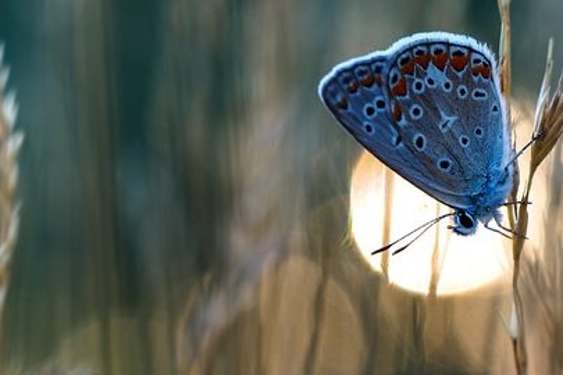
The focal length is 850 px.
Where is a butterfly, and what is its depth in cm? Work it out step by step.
Pixel: (433, 121)
Edge pixels: (369, 54), (513, 232)
Span in pixels = √((513 − 369)² + (232 − 54)²) = 229 px
Real span ≈ 1.9 cm
Depth = focal length × real span / span in pixels = 850 × 1.9 / 229 = 7.1 cm
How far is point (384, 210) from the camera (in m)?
0.067
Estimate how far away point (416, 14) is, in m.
0.095
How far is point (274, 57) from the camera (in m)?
0.082
